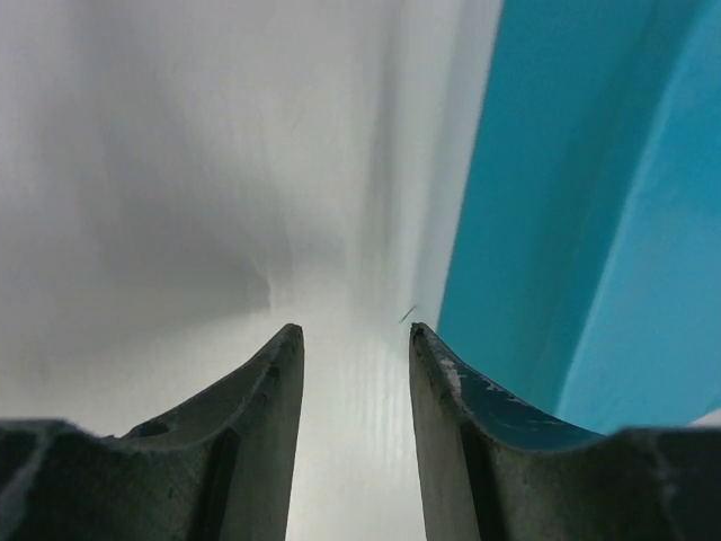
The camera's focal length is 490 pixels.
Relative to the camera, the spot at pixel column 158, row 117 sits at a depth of 119mm.
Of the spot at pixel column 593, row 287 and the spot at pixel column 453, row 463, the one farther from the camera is the spot at pixel column 593, row 287.
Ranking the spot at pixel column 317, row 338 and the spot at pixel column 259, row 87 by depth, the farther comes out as the spot at pixel column 317, row 338.
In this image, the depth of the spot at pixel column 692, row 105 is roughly 123mm.
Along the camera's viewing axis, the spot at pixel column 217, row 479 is 59mm out.
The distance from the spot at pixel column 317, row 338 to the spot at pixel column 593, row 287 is 91mm.
